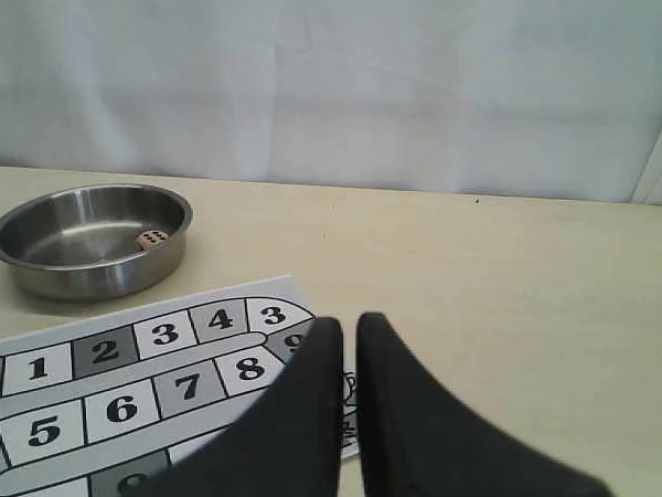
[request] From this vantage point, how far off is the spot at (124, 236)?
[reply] 58.3 centimetres
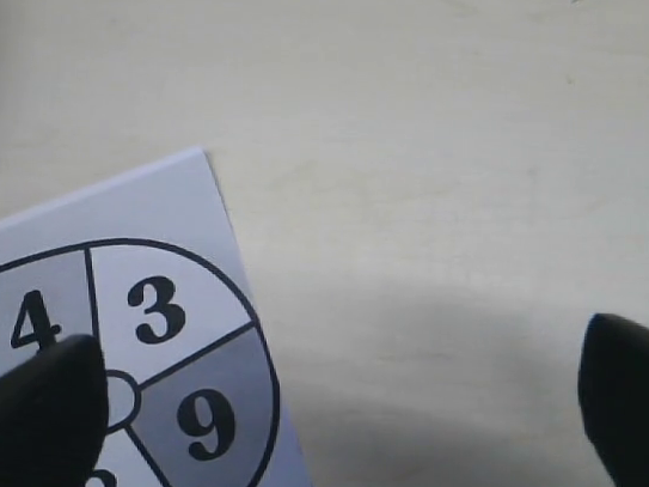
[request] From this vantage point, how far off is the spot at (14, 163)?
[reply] 22.1 centimetres
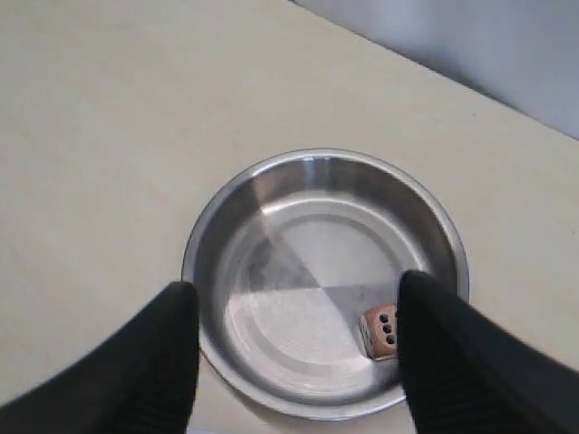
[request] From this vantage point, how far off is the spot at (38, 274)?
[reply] 39.9 centimetres
